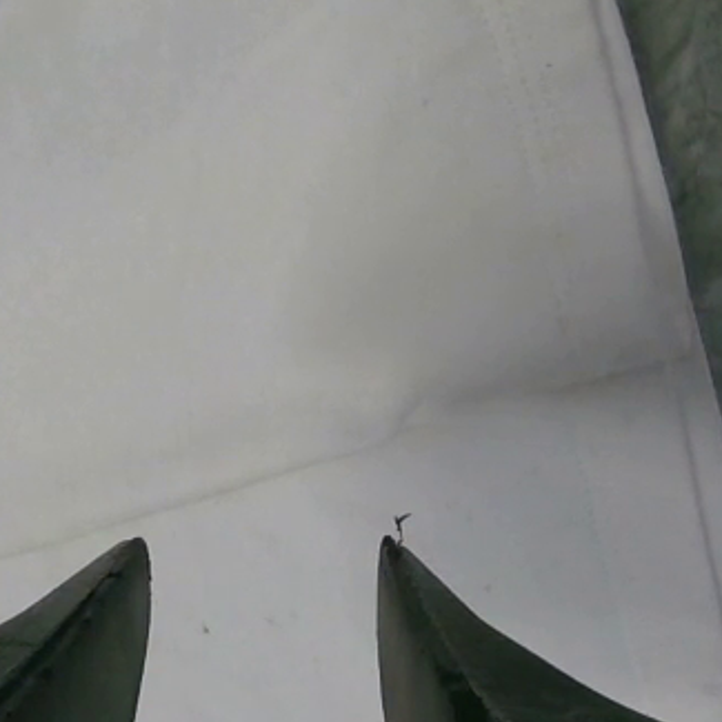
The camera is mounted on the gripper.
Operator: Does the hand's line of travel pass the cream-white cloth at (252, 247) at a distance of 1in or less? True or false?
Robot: True
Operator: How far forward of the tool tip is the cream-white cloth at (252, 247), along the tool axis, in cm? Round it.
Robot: 7
